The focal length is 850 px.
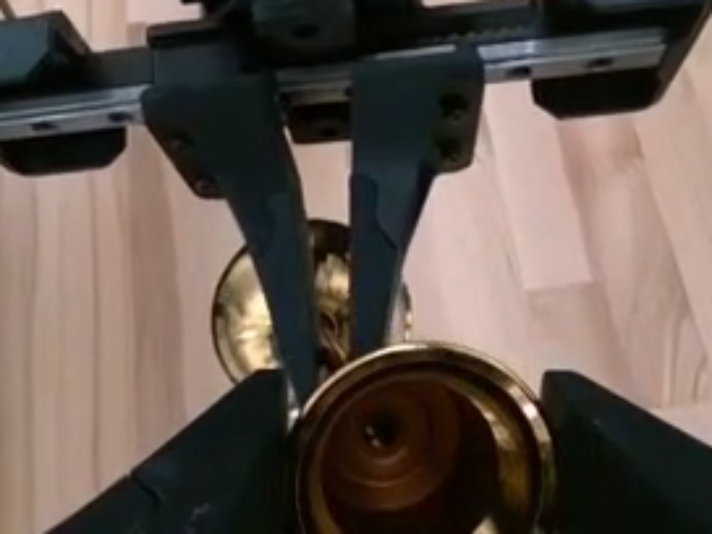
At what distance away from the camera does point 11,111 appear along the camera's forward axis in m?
0.208

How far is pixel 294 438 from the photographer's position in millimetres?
96

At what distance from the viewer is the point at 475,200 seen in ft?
1.738

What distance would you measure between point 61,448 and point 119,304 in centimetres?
9.0

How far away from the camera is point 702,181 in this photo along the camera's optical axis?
20.89 inches

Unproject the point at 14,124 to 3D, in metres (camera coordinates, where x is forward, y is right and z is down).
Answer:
(0.213, -0.087, -0.036)

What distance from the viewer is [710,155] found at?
0.538 m

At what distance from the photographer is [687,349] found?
48.6 cm

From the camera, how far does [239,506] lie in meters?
0.073

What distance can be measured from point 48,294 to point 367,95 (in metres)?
0.379

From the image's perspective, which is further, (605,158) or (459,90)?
(605,158)

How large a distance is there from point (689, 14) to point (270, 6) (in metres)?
0.095

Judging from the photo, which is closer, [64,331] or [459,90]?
[459,90]

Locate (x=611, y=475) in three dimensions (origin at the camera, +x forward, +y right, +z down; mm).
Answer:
(81, 24, 20)

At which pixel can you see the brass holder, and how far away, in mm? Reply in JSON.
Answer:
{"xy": [399, 477], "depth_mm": 109}

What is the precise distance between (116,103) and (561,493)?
15.6 cm

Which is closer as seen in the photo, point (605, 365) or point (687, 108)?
point (605, 365)

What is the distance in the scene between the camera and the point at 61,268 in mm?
518
